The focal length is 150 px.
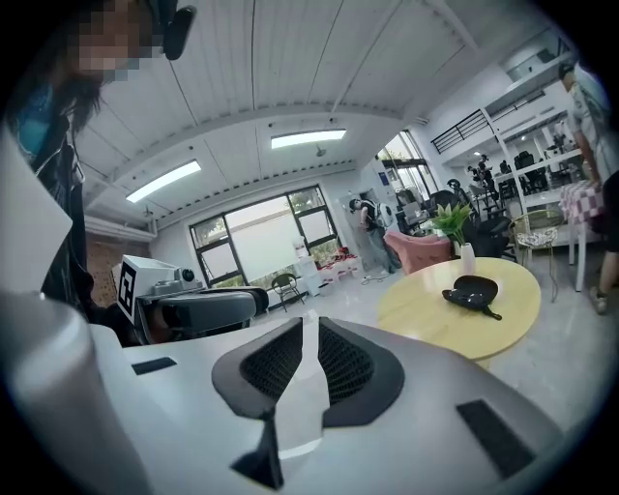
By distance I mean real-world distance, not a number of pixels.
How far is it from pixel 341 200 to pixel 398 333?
3.174m

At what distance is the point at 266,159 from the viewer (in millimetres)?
2495

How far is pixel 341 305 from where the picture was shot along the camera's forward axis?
7.216 feet

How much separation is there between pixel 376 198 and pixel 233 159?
316.4 cm

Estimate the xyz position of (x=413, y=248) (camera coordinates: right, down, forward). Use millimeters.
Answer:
(1134, 26, 1421)

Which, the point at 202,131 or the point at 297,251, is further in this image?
the point at 297,251

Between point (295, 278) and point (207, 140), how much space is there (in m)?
2.881

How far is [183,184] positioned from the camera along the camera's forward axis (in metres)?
2.023

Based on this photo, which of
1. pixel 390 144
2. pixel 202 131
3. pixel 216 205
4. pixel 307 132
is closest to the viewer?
pixel 202 131

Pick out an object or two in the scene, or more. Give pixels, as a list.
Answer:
- tall windows [258, 244]

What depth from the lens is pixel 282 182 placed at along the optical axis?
3.303m

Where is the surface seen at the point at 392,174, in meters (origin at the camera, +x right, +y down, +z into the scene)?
(2.988, -2.643, 4.643)

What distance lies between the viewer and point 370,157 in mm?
3281

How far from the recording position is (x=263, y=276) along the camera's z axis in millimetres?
3353

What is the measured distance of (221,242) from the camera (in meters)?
3.193

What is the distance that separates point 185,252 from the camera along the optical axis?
8.953 feet

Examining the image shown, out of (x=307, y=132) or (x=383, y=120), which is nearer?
(x=307, y=132)

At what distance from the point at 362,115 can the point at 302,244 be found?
264.4 centimetres
